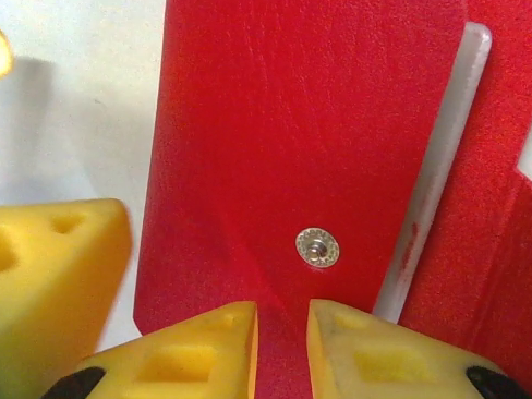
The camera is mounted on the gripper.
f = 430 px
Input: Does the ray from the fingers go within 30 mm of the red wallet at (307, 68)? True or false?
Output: False
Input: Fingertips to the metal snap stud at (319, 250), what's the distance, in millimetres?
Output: 17 mm
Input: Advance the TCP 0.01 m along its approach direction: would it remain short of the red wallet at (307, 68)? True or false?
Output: True
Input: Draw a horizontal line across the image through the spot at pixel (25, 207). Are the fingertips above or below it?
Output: Below
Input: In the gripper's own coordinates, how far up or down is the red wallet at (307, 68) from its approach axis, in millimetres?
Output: Up 50 mm
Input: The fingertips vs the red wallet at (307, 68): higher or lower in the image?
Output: Lower
